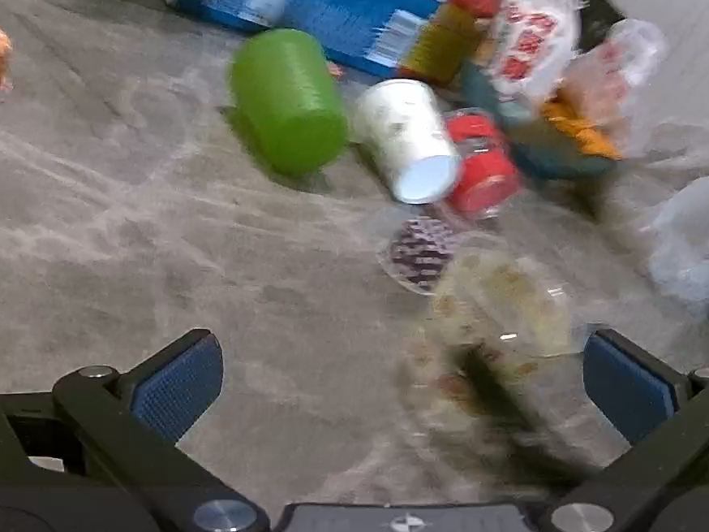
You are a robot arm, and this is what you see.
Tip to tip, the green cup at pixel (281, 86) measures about 3.9 inches.
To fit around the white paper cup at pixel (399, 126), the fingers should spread 2.4 inches.
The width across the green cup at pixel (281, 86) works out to 2.6 inches.
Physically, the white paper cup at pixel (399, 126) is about 4.0 inches in length.
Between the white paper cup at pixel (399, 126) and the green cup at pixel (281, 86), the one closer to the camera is the green cup.
